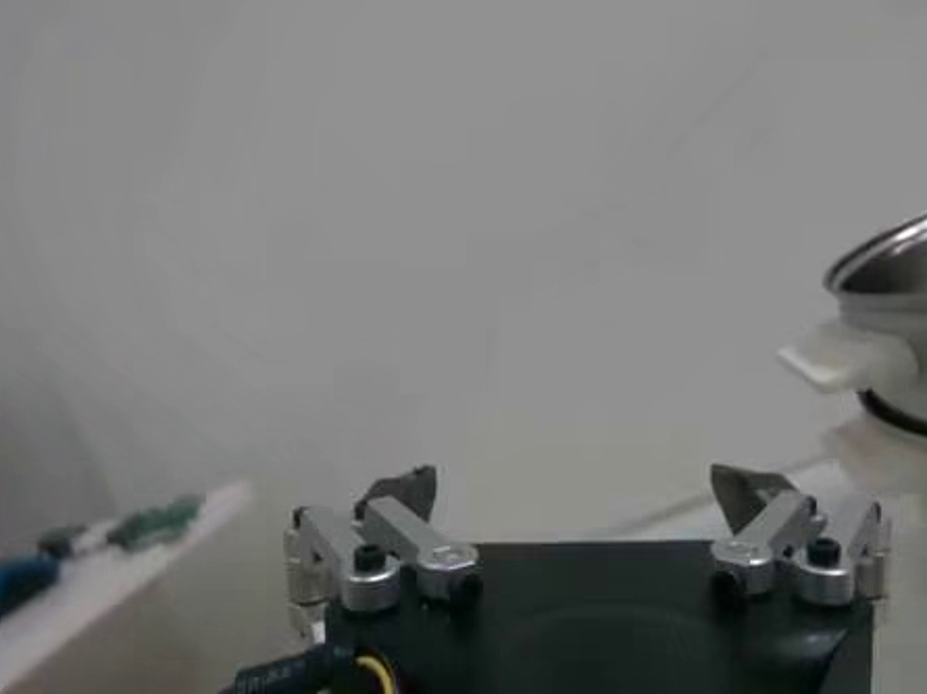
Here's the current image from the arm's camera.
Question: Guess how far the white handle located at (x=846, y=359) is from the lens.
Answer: 334 millimeters

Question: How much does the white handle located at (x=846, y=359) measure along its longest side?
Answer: 66 millimeters

